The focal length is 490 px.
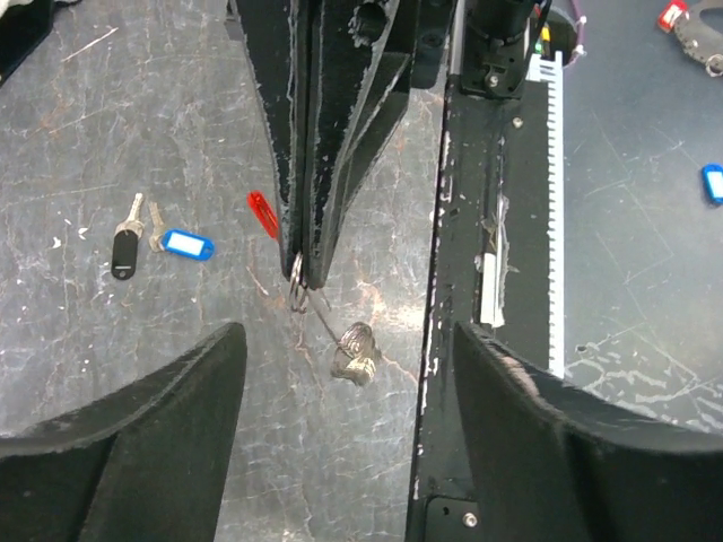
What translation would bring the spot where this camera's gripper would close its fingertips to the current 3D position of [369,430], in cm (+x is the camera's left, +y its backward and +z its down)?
(-1.2, -27.0, 11.8)

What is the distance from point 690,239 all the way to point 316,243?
0.50 m

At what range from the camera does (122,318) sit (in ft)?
1.41

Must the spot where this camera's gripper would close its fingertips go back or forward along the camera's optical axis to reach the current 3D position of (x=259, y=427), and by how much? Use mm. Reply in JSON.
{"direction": "forward", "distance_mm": 262}

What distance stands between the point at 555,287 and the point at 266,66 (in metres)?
0.41

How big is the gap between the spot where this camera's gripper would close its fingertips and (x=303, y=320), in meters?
0.30

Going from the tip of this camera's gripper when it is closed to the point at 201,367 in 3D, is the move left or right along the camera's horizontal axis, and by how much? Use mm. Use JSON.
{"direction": "left", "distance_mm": 32}

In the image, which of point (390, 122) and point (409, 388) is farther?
point (409, 388)

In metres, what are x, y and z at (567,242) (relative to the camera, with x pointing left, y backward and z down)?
(-0.206, -0.491, -0.029)

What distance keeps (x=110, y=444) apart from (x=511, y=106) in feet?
1.80

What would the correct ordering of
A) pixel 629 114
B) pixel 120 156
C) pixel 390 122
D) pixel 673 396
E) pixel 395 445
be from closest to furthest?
pixel 390 122 → pixel 395 445 → pixel 673 396 → pixel 120 156 → pixel 629 114

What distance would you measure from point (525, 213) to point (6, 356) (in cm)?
49.7

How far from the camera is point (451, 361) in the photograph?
0.44 metres

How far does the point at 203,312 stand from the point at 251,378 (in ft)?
0.24

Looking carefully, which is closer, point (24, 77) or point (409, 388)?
point (409, 388)

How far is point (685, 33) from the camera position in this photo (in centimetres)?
58.6

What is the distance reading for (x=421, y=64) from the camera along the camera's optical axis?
0.546 feet

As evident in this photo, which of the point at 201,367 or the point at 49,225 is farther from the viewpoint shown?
the point at 49,225

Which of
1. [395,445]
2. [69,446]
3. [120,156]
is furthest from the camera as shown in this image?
[120,156]

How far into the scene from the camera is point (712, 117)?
21.93 inches

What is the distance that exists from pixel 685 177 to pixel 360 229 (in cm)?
35.8

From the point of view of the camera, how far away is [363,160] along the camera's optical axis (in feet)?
0.55

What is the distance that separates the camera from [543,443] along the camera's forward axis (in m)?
0.07

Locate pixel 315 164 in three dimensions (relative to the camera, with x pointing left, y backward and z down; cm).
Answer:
(1.3, -13.5, -3.0)

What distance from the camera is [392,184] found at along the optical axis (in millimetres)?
496

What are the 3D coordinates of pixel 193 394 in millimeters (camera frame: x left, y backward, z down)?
(33, -95, 24)

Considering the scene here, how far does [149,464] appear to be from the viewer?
7.3 cm
